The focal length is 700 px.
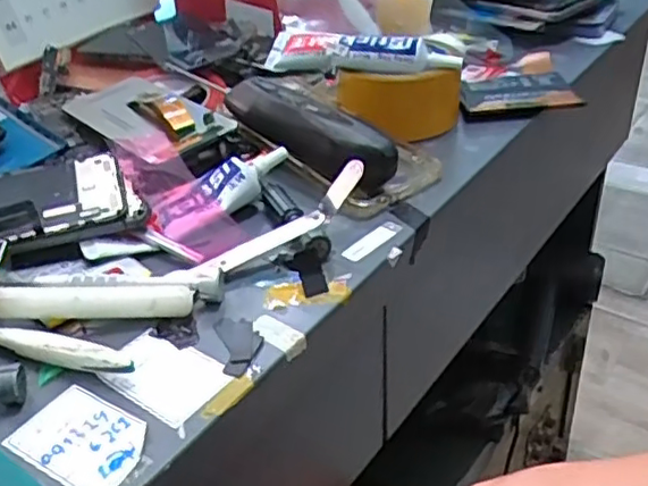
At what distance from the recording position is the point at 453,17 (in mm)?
727

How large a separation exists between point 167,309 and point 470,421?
1.628ft

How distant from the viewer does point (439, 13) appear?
29.34 inches

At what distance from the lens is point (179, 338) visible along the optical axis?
34.7 centimetres

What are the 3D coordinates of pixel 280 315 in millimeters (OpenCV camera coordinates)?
(-22, 37, 359)

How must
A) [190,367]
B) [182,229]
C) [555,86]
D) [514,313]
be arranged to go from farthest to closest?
[514,313] > [555,86] > [182,229] > [190,367]

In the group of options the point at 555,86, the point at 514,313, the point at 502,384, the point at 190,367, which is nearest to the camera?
the point at 190,367

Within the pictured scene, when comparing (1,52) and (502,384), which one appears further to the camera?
(502,384)

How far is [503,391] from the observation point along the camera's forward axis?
0.78m

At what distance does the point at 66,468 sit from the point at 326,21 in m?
0.45

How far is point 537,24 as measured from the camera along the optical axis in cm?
67.6

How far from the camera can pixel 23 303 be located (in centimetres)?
34.4

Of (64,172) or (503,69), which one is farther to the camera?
(503,69)

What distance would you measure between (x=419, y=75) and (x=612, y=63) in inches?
10.99

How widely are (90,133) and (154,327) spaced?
22.5cm

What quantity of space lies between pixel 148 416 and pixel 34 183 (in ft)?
0.63

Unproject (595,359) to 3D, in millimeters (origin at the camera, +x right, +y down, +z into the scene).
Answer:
(518, 222, 1330)

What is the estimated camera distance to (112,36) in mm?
662

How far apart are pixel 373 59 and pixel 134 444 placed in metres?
0.32

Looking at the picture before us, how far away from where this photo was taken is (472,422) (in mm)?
760

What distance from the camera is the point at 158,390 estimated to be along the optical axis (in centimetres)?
31.9

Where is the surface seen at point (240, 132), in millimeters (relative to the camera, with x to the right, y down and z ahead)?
(-60, -79, 500)

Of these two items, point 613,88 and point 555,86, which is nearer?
point 555,86
